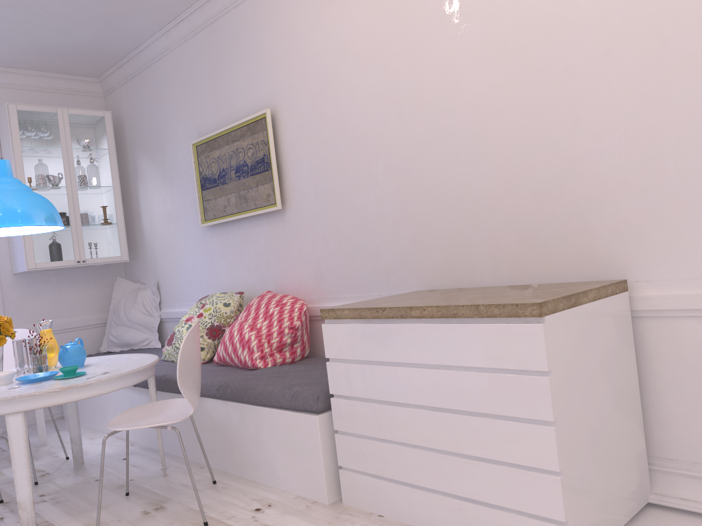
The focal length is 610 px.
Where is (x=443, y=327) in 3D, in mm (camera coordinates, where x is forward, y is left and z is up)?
(2129, -325, -227)

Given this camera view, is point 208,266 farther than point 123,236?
No

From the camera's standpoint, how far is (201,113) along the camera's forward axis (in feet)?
14.6

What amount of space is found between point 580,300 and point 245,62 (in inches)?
112

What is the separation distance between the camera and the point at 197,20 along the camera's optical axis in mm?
4342

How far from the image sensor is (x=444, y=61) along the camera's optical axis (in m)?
2.87

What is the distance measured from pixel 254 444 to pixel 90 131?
11.1 ft

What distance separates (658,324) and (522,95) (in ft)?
3.55

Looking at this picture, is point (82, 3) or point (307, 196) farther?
point (82, 3)

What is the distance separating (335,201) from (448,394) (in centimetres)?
164

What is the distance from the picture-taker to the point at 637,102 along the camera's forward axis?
226 centimetres

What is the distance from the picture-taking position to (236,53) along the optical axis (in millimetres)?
4065

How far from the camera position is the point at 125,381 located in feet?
9.55

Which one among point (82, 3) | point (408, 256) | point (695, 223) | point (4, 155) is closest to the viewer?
point (695, 223)

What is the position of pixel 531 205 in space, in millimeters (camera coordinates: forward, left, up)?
(2608, -775, 249)

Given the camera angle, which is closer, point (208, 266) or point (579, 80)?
point (579, 80)

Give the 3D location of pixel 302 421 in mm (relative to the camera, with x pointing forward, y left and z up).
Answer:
(2683, 213, -700)

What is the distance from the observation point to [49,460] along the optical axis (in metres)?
3.81

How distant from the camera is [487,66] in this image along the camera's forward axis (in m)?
2.70

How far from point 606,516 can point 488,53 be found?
191cm

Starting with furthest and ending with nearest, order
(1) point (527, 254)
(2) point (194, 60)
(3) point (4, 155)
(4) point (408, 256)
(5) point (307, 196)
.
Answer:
(3) point (4, 155)
(2) point (194, 60)
(5) point (307, 196)
(4) point (408, 256)
(1) point (527, 254)

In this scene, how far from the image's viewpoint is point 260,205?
154 inches

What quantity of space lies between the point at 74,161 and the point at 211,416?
2.85 metres
